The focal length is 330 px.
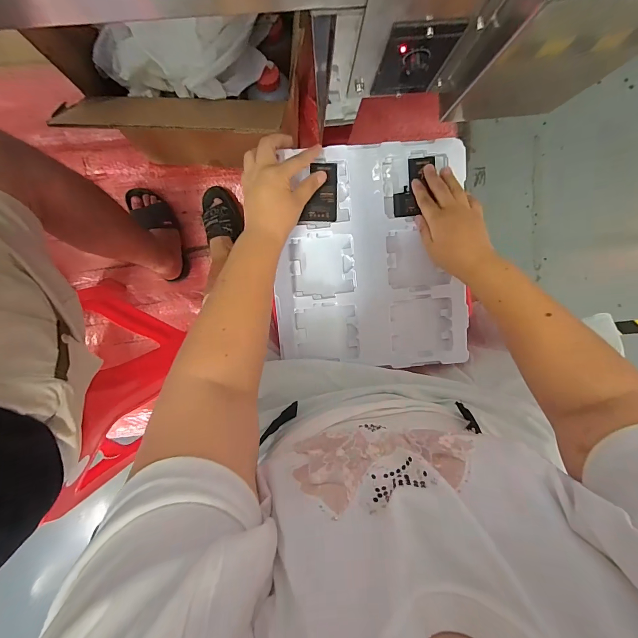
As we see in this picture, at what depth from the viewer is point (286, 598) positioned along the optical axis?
6.37 inches

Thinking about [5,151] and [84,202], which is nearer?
[5,151]

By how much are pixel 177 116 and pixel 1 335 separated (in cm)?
41.2

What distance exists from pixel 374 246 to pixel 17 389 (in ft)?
1.597

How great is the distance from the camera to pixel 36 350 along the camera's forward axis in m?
0.415

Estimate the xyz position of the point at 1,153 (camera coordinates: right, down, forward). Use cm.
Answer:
(-43.2, -22.5, 45.2)

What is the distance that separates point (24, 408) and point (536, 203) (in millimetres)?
1230

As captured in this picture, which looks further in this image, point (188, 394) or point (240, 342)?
point (240, 342)

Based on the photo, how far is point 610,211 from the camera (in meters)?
0.991

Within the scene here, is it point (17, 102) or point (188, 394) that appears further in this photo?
point (17, 102)

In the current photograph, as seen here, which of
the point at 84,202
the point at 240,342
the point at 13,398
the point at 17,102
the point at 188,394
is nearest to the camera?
the point at 188,394

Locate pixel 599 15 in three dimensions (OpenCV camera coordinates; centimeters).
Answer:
(72.0, -77.9, 85.3)

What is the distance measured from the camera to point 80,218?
0.586 metres

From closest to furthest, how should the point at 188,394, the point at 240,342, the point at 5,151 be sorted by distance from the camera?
the point at 188,394 → the point at 240,342 → the point at 5,151

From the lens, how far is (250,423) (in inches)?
11.08

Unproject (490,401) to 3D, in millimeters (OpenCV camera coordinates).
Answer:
(235, 113, 456)

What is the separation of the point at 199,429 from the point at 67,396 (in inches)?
11.98

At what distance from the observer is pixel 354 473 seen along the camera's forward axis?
0.235 metres

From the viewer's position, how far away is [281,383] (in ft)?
1.514

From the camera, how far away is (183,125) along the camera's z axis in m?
0.539

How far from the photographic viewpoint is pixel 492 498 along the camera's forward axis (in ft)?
0.694

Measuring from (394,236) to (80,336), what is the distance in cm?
48.3
